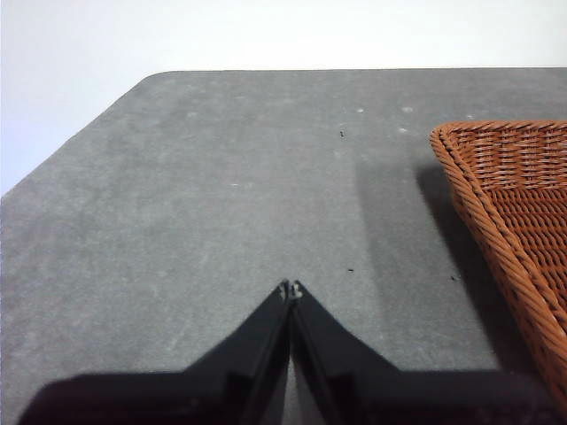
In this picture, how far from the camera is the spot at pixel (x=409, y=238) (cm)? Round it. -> 33 centimetres
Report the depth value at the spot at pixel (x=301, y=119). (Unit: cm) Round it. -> 54 centimetres
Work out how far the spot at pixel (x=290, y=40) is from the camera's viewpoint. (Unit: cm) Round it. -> 70 centimetres
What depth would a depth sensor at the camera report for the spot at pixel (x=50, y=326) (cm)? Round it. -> 27 centimetres
